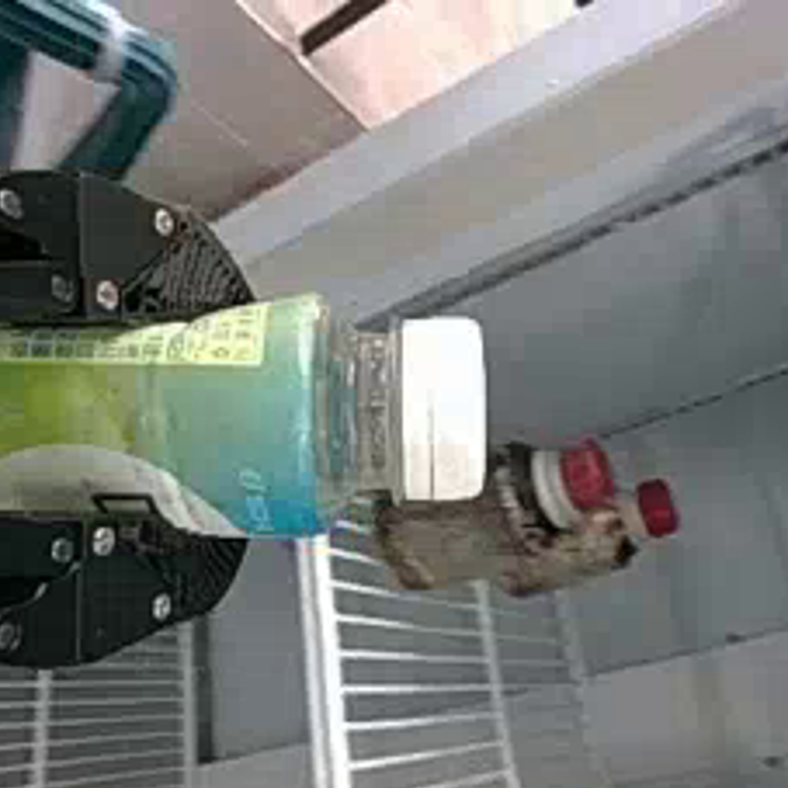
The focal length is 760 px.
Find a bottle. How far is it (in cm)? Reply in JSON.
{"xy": [244, 414], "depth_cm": 14.7}
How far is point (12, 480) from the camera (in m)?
0.149
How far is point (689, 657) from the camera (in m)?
0.591
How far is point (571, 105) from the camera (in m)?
0.316
